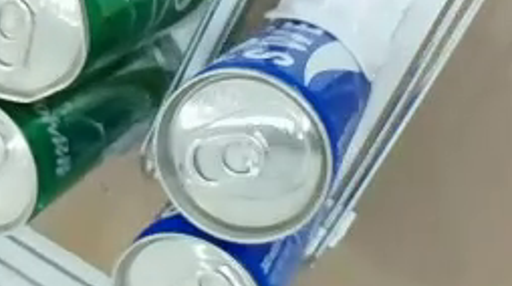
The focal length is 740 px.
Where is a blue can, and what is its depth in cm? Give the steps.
Pixel: (252, 133)
Opposite edges: (212, 63), (321, 202)
Size in the image = sqrt((321 - 212)^2 + (202 - 63)^2) = 177 px
Physical size ≈ 4.8 cm
Depth = focal length * physical size / size in the image = 740 * 4.8 / 177 = 20.1 cm
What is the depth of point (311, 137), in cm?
19.7
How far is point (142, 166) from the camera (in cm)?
37.4
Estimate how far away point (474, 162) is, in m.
0.332
